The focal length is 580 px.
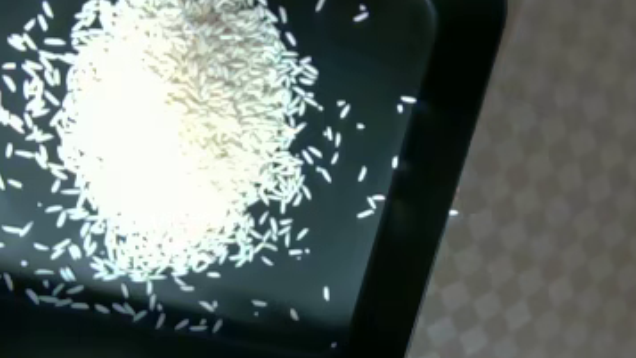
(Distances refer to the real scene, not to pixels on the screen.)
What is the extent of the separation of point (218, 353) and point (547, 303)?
159 millimetres

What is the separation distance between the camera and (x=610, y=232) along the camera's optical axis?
282 mm

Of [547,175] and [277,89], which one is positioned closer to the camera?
[277,89]

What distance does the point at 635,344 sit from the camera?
0.292 metres

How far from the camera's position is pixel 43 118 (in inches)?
8.62

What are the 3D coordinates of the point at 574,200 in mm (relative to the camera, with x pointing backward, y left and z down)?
(-276, -123, 10)

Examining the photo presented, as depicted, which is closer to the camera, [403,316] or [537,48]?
[403,316]

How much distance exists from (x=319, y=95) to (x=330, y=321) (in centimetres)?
9.8

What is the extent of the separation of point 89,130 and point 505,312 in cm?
20.1

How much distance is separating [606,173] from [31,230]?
0.257m

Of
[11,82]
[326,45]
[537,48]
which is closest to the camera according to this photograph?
[11,82]

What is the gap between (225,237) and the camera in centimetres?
23.9

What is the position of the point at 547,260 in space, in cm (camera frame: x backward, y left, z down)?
(-27.6, -11.0, 4.0)

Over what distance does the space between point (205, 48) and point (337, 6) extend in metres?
0.057

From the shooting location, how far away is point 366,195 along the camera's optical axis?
25.2cm

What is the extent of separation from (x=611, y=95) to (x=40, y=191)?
256mm

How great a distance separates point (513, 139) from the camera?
265 mm

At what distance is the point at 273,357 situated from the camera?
0.247 metres

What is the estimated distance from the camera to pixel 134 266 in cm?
23.2

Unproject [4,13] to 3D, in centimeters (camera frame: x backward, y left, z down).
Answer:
(-21.3, 11.5, -6.0)

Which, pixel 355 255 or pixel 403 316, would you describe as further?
pixel 355 255

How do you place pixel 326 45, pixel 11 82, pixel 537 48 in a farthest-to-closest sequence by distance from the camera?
pixel 537 48 > pixel 326 45 > pixel 11 82

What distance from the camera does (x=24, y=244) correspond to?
8.73 inches
